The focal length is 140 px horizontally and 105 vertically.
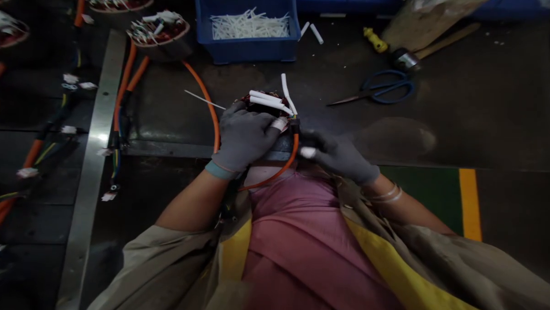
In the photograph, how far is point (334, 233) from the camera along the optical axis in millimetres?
187

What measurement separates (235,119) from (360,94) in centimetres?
28.9

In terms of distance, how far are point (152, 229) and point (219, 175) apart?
153 millimetres

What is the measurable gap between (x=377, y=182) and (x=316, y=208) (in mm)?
121

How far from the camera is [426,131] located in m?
0.307

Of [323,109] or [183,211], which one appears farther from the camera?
[323,109]

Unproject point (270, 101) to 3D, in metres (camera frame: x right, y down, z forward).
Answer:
(-0.007, -0.123, 0.245)

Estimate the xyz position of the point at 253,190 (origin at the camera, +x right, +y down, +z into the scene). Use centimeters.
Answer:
(-6.1, 13.5, 42.1)

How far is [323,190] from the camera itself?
1.159 feet

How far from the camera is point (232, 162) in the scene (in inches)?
8.88

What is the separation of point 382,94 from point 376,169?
23.5 centimetres

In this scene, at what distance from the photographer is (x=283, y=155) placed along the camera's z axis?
12.29 inches

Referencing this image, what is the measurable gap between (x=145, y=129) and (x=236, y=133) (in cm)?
26.0

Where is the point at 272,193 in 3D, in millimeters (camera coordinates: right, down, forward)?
(-6, 131, 367)

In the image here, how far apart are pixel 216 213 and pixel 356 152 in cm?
27.5

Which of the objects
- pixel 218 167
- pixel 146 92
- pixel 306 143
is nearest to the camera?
pixel 218 167

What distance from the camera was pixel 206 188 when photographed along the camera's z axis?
22.9 centimetres

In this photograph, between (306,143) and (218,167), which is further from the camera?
(306,143)

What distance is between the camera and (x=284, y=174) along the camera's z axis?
17.63 inches

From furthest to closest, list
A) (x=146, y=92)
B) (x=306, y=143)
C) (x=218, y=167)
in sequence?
(x=146, y=92)
(x=306, y=143)
(x=218, y=167)

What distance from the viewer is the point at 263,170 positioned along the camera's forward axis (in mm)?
433

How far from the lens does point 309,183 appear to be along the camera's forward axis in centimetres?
38.3

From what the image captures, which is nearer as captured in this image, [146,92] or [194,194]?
[194,194]
